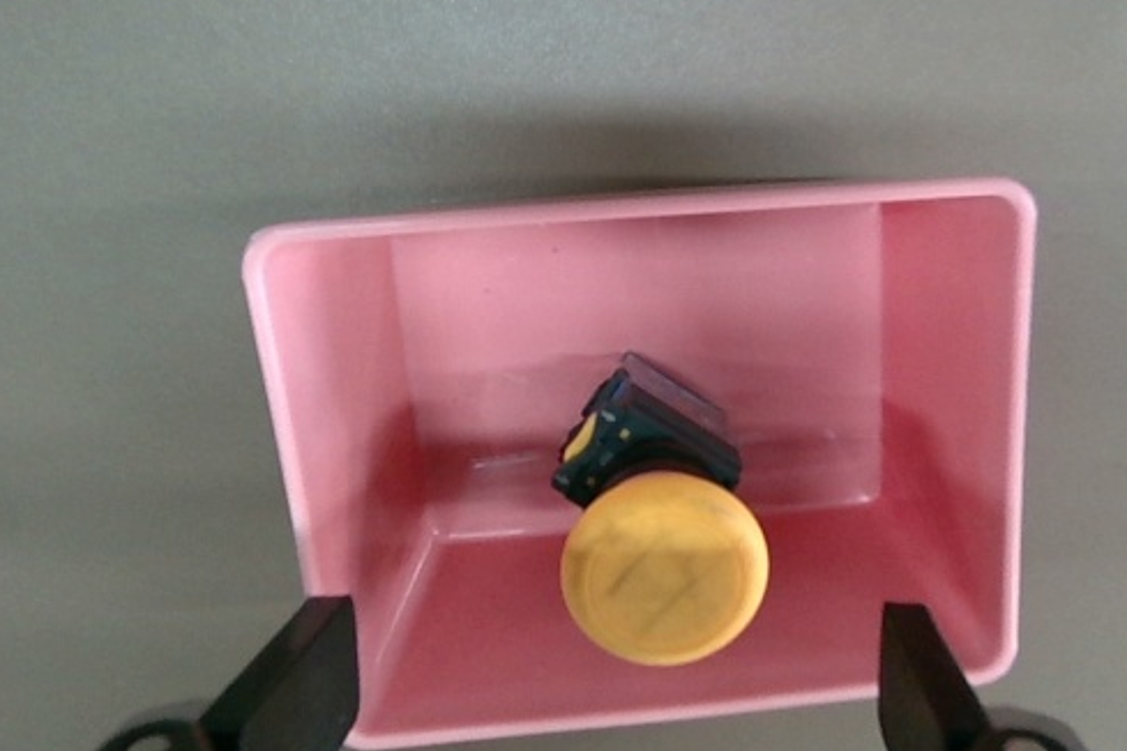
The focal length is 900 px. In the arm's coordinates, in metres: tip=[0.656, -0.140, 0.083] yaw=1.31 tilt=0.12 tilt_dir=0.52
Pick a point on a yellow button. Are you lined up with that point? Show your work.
Yellow button: pixel (662, 577)
Spot straight below the gripper: (626, 621)
Offset right in the image ~ 0.007 m
Offset up in the image ~ 0.009 m
Image right, in the arm's axes = (cos(yaw), sin(yaw)) = (cos(1.31), sin(1.31)) = (0.258, 0.966)
Image up, in the arm's axes = (-sin(yaw), cos(yaw)) = (-0.966, 0.258)
Move = offset right * image right + offset up * image up = 0.007 * (0.258, 0.966) + 0.009 * (-0.966, 0.258) = (-0.007, 0.009) m
Goal = tip + move = (0.656, -0.140) + (-0.007, 0.009) = (0.649, -0.131) m
Distance to move = sqrt((-0.007)**2 + 0.009**2) = 0.011 m
Lined up (within 0.02 m)? 0.011 < 0.02, so yes
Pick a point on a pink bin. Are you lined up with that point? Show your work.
Pink bin: pixel (957, 390)
Spot straight below the gripper: (626, 621)
Offset right in the image ~ 0.077 m
Offset up in the image ~ 0.030 m
Image right, in the arm's axes = (cos(yaw), sin(yaw)) = (cos(1.31), sin(1.31)) = (0.258, 0.966)
Image up, in the arm's axes = (-sin(yaw), cos(yaw)) = (-0.966, 0.258)
Move = offset right * image right + offset up * image up = 0.077 * (0.258, 0.966) + 0.030 * (-0.966, 0.258) = (-0.009, 0.082) m
Goal = tip + move = (0.656, -0.140) + (-0.009, 0.082) = (0.647, -0.058) m
Distance to move = sqrt((-0.009)**2 + 0.082**2) = 0.082 m
Lined up (within 0.02 m)? 0.082 >= 0.02, so no
